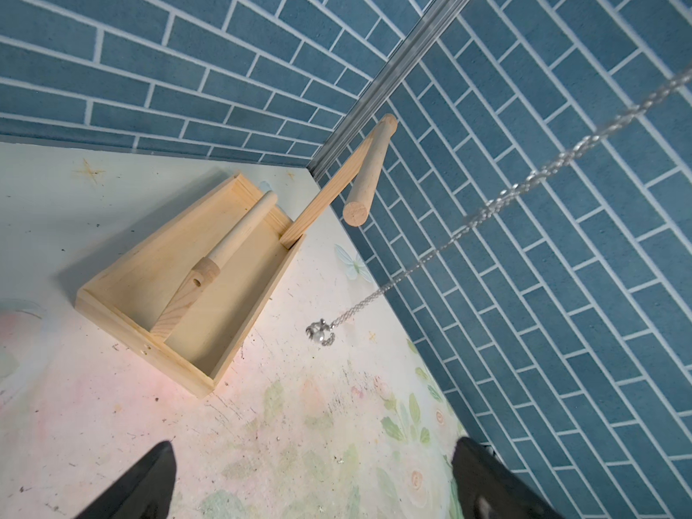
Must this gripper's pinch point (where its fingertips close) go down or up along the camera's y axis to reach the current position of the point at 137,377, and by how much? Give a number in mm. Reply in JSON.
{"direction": "down", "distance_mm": 53}

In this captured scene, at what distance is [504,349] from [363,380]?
1.035ft

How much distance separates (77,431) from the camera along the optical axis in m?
0.213

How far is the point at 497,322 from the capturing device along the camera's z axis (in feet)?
2.000

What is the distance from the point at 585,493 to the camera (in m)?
0.583

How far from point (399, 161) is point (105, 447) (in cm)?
63.5

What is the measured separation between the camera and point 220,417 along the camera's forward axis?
29.8 cm

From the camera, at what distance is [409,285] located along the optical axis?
2.278 ft

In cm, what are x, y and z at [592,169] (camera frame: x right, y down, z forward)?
(36.9, -12.6, 49.6)

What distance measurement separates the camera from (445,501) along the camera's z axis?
479 mm

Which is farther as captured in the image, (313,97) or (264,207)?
(313,97)

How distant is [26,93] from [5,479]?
34.3 centimetres

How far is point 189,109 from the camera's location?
0.416 m

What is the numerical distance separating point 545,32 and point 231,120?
499mm

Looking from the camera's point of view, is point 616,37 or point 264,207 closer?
point 264,207

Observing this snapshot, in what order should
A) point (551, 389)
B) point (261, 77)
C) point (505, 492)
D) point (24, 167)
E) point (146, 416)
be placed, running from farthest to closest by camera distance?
point (551, 389), point (261, 77), point (24, 167), point (146, 416), point (505, 492)

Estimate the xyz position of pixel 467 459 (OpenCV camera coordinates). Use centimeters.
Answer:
(3.4, 5.3, 8.4)

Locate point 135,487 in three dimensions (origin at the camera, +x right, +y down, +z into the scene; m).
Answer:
(-0.053, 0.053, 0.064)

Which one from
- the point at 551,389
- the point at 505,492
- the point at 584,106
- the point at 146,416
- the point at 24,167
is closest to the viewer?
the point at 505,492

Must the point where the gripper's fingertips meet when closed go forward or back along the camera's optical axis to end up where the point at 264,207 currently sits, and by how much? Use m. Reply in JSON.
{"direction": "forward", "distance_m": 0.201}

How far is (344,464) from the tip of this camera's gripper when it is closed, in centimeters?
35.2

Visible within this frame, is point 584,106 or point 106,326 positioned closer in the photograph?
point 106,326

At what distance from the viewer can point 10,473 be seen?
0.579 ft

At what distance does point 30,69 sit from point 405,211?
1.967ft

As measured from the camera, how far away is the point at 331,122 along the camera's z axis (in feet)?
2.113

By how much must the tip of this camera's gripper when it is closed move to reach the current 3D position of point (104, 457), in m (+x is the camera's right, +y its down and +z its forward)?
(-0.196, 0.101, 0.125)

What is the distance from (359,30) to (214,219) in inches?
14.21
